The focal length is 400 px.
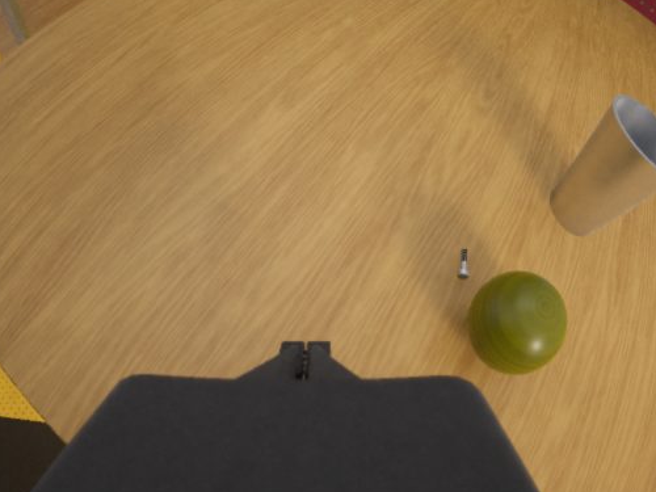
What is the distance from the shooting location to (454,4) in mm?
393

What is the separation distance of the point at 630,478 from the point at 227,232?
12.56 inches

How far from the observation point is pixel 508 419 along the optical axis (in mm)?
197

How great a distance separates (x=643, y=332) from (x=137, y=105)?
1.413ft

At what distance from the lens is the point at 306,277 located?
0.22 metres

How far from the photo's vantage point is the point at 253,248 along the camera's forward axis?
22.9 cm

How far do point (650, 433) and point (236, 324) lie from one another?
298 millimetres

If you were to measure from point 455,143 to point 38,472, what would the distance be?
0.82 m

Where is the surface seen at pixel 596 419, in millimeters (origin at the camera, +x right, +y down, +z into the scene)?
(176, 112, 200)

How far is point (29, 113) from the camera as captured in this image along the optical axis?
0.26m

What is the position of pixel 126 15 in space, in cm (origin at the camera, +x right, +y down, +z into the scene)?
(-21.2, -24.6, 33.2)

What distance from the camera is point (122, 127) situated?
26.1 cm

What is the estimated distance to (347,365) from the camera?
204mm

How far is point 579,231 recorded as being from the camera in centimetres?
25.4
